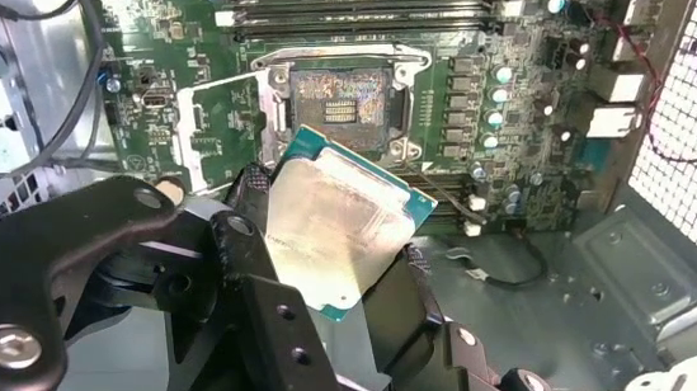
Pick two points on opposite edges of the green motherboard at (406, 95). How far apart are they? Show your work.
Real span ~ 30.2 cm
Edge pixels: (104, 95), (641, 95)
Span in pixels = 641 - 104 = 537 px
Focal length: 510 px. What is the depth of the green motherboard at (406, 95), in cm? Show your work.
Depth = focal length * real span / span in pixels = 510 * 30.2 / 537 = 28.7 cm
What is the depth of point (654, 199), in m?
0.266
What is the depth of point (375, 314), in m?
0.146
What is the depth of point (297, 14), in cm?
27.1
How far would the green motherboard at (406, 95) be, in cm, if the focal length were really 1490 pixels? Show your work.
Depth = focal length * real span / span in pixels = 1490 * 30.2 / 537 = 83.8 cm
